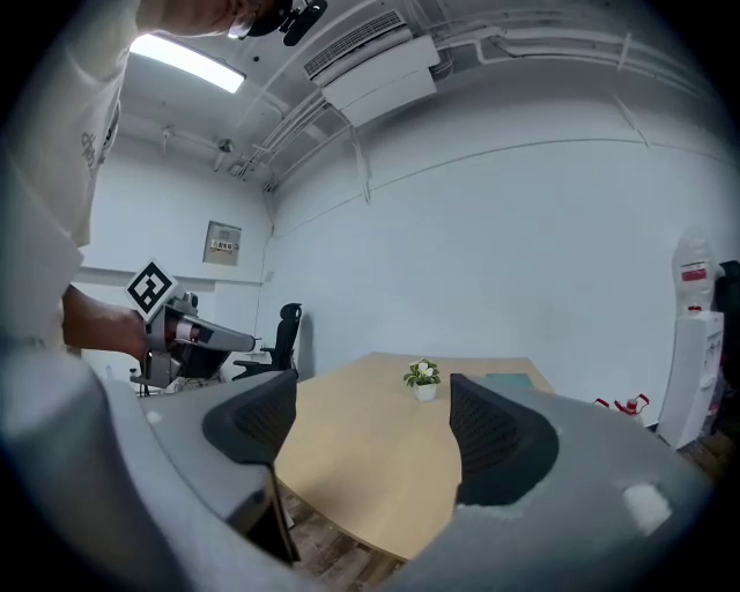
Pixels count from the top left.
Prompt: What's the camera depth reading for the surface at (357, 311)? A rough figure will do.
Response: 1.4 metres

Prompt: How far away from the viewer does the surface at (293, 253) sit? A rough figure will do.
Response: 2.0 metres

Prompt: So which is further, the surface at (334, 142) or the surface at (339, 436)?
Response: the surface at (334, 142)

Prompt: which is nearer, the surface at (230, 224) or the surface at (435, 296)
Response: the surface at (435, 296)

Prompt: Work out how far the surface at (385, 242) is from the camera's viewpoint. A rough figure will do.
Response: 1.3 metres

